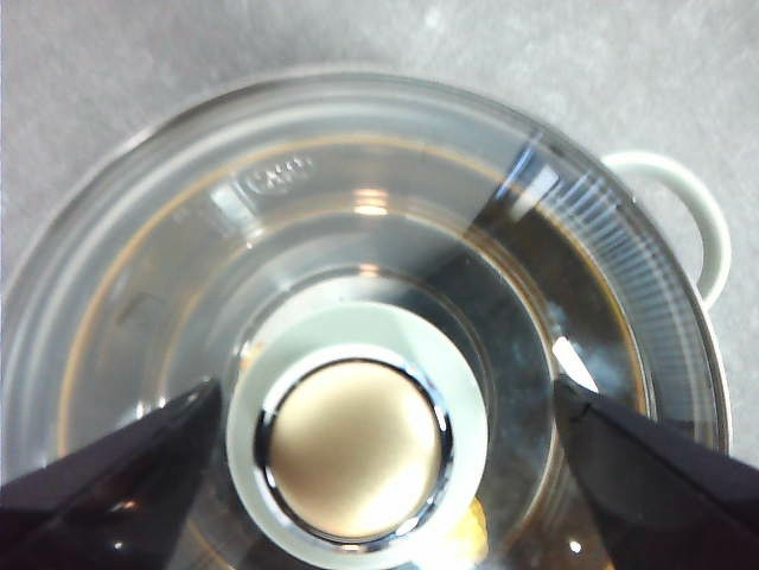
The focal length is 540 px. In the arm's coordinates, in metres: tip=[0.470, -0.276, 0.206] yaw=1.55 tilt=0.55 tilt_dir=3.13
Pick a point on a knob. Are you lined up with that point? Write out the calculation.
Knob: at (352, 445)
Where the gripper would land: (388, 394)
Error right in the image ~ -0.008 m
Error up in the image ~ -0.012 m
Image right, in the arm's axes = (cos(yaw), sin(yaw)) = (cos(1.55), sin(1.55)) = (0.021, 1.000)
Image up, in the arm's axes = (-sin(yaw), cos(yaw)) = (-1.000, 0.021)
Move = error right * image right + error up * image up = -0.008 * (0.021, 1.000) + (-0.012) * (-1.000, 0.021) = (0.012, -0.008) m
Goal = tip + move = (0.470, -0.276) + (0.012, -0.008) = (0.482, -0.284) m
Distance to move = sqrt(0.012**2 + (-0.008)**2) = 0.014 m
Lined up (within 0.02 m)? 0.014 < 0.02, so yes
